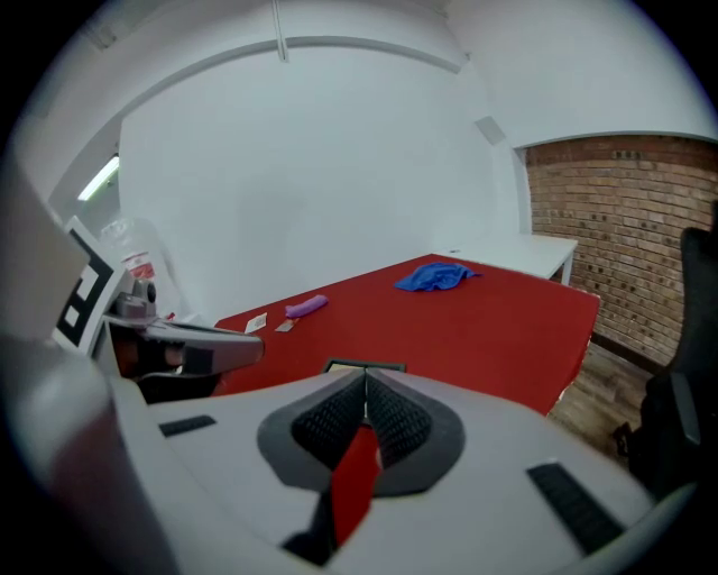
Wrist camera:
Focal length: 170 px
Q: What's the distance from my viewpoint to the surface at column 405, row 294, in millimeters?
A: approximately 547 millimeters
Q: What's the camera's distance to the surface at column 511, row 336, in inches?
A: approximately 10.4 inches
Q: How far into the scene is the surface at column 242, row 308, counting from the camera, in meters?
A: approximately 0.719 meters
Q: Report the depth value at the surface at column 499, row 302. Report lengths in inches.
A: approximately 14.6 inches
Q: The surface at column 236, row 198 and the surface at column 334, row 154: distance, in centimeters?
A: approximately 48.9 centimeters
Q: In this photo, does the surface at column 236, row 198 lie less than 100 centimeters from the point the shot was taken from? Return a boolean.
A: true
